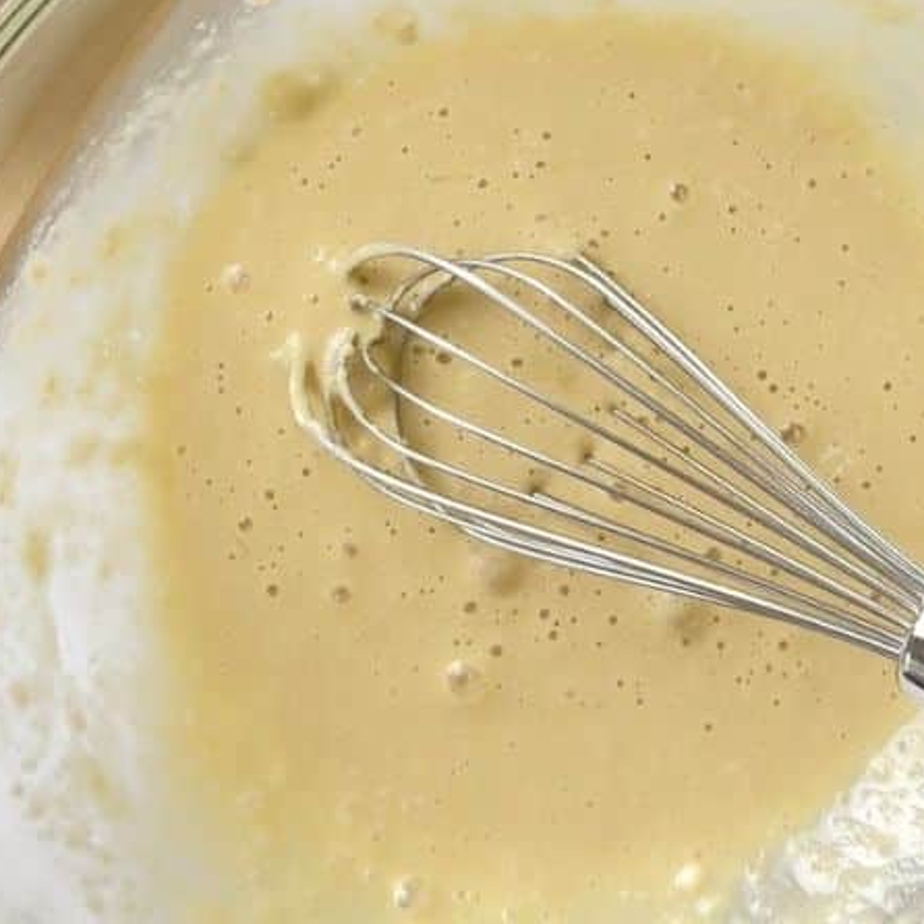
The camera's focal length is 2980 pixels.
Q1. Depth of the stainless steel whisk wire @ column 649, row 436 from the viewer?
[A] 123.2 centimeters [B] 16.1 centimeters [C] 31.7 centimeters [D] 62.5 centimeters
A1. [D] 62.5 centimeters

